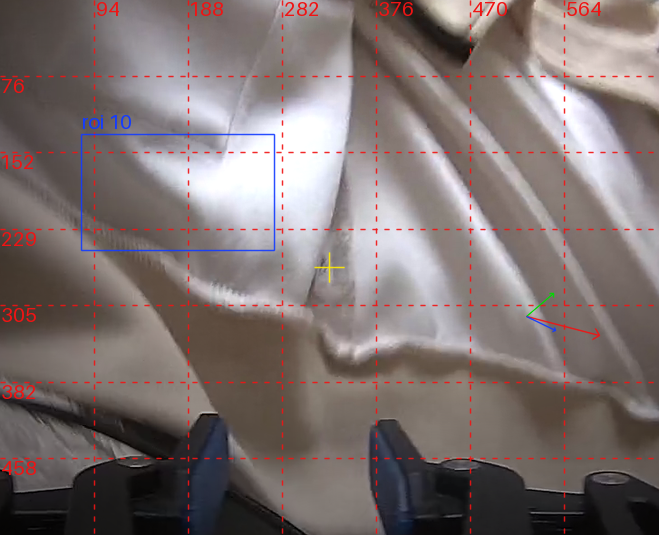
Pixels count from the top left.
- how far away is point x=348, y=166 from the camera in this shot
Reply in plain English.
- In this image, the depth of point x=348, y=166 is roughly 30.2 cm.
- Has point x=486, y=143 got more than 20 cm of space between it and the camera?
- Yes.
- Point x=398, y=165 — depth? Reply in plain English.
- Point x=398, y=165 lies at roughly 31.8 cm from the camera.
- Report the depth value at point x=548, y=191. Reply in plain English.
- The image puts point x=548, y=191 at a depth of 36.8 cm.
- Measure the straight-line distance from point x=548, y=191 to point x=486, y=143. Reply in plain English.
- distance from point x=548, y=191 to point x=486, y=143 is roughly 5.1 cm
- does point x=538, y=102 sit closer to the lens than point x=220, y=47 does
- No.
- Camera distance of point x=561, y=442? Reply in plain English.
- Seen from the camera, point x=561, y=442 lies at a depth of 33.9 cm.
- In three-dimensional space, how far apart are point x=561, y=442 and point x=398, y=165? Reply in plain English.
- A straight line from point x=561, y=442 to point x=398, y=165 would be 16.9 cm long.
